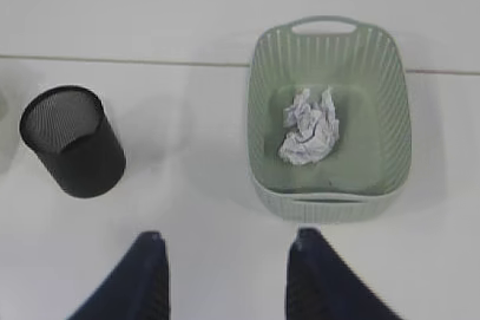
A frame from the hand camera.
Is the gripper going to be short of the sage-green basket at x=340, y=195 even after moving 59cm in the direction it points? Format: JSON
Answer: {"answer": false}
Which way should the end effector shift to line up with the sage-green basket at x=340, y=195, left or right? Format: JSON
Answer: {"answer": "right"}
